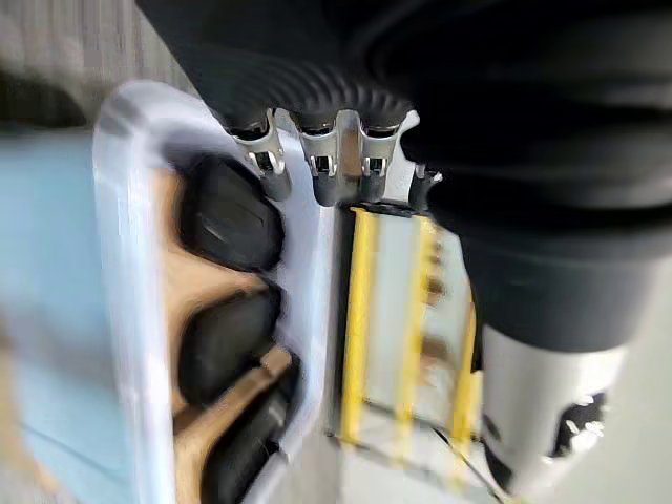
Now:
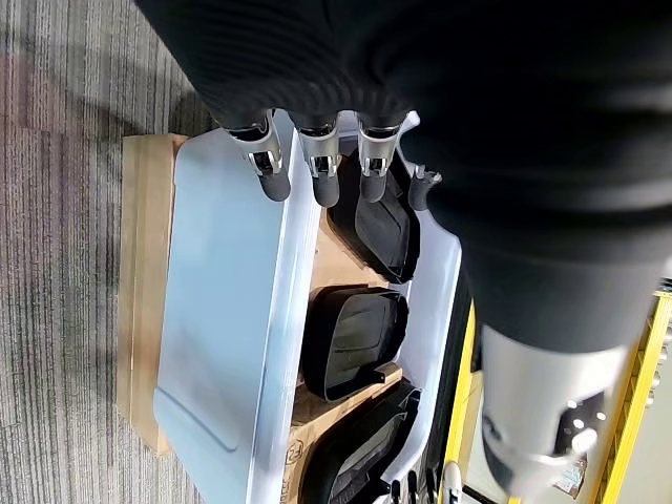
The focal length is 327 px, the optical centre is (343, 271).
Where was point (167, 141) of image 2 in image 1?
out of view
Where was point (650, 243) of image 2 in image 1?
on the gripper
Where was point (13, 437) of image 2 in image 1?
out of view
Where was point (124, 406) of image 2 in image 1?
out of view
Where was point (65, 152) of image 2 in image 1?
out of view
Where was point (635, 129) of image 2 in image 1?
on the gripper
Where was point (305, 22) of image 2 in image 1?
on the gripper
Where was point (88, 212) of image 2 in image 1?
out of view
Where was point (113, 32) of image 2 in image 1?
out of view
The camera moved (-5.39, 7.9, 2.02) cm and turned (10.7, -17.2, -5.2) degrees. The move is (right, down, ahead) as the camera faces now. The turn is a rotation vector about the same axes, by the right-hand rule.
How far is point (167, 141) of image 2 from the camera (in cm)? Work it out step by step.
Match in image 1: out of view, so can't triangulate
Depth ≈ 45.4 cm
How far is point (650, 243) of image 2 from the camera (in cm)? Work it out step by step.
Match in image 1: it moves with the camera, so can't triangulate
Depth ≈ 4.8 cm
